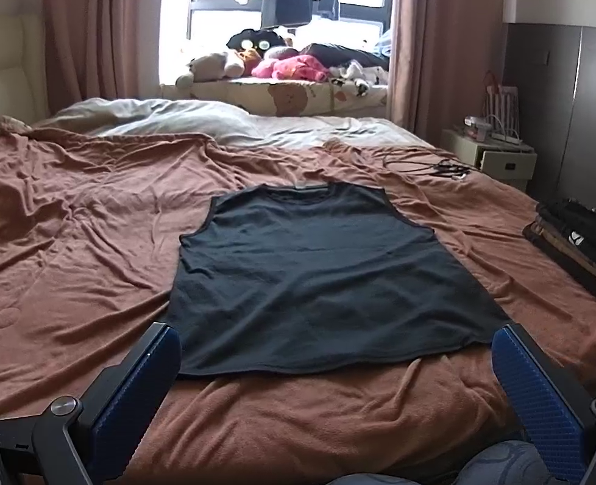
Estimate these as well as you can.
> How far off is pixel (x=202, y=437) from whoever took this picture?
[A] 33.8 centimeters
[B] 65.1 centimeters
[A] 33.8 centimeters
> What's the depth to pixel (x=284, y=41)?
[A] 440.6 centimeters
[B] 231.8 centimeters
[B] 231.8 centimeters
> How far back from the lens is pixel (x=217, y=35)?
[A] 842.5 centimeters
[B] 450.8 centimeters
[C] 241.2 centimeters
[C] 241.2 centimeters
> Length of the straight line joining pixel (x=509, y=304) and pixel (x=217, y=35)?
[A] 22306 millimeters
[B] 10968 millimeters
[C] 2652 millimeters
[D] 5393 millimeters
[C] 2652 millimeters
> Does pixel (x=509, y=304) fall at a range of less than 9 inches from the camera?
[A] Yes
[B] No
[B] No
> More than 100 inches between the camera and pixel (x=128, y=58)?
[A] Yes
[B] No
[B] No
